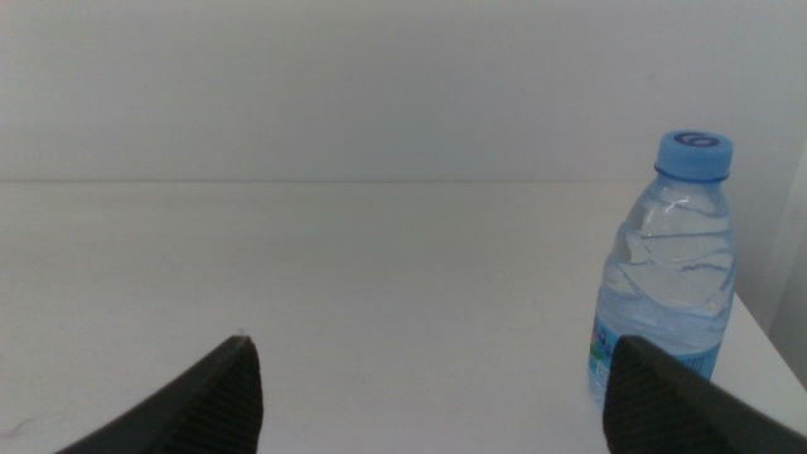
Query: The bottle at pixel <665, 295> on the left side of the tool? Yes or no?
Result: no
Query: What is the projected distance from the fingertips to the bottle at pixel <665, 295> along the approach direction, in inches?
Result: 5.6 inches
